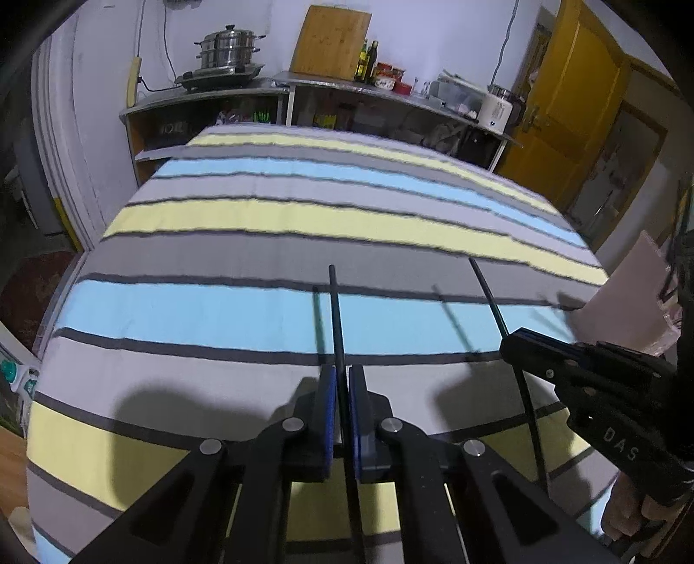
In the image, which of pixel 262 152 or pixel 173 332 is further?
pixel 262 152

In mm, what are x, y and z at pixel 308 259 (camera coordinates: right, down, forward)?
(-26, -32, 192)

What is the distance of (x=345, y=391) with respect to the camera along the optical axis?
12.2 centimetres

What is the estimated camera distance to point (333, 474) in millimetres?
112

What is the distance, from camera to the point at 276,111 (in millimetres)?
839

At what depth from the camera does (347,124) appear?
1.17 m

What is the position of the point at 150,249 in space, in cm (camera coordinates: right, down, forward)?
(-15.5, -4.3, 16.9)

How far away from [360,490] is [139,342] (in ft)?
0.50

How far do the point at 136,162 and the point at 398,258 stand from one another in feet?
4.34

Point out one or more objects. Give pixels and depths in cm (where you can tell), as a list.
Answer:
- steamer pot (227, 47)
- counter (390, 93): 89.7 cm

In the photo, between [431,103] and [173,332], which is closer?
[173,332]

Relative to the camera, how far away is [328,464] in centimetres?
6.9

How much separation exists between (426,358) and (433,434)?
50mm

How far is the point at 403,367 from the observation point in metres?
0.15

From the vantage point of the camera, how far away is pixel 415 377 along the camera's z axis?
0.15 metres

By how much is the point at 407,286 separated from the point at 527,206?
399 mm

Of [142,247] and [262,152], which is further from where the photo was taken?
[262,152]

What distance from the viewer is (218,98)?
787 mm
